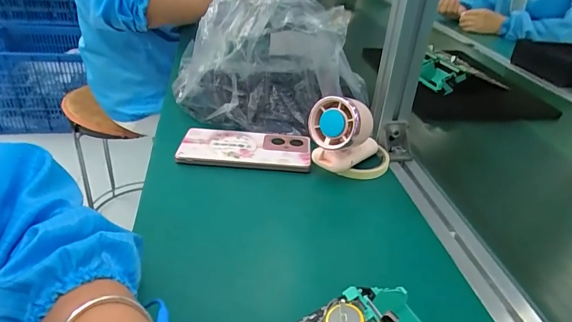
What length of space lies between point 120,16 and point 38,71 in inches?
51.18

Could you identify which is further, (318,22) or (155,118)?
(155,118)

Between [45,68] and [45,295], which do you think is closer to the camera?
[45,295]

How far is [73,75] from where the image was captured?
182.6 cm

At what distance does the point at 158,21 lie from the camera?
91.2cm

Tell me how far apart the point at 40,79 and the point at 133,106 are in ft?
3.673

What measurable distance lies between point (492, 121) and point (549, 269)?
0.383 meters

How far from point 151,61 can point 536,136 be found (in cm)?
83.0

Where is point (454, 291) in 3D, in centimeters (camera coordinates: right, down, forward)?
(15.7, 12.1, 37.0)

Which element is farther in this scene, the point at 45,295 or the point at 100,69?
the point at 100,69

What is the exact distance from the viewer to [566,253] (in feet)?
2.596

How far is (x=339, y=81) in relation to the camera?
63.8 centimetres

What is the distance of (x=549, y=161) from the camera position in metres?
0.707

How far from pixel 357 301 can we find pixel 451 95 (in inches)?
22.39

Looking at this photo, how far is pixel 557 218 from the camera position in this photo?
2.529 ft

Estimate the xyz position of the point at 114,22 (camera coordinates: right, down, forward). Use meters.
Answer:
(-0.356, -0.289, 0.828)

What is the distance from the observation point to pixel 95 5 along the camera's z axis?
0.856 metres

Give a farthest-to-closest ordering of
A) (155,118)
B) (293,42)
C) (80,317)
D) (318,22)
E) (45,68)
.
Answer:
1. (45,68)
2. (155,118)
3. (293,42)
4. (318,22)
5. (80,317)

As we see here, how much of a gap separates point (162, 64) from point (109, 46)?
0.442 feet

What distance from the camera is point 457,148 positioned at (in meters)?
0.727

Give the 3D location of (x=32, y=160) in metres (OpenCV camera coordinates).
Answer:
(-0.195, 0.000, 0.305)

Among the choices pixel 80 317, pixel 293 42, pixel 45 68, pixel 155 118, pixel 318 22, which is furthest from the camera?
pixel 45 68

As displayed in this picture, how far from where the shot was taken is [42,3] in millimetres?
2047
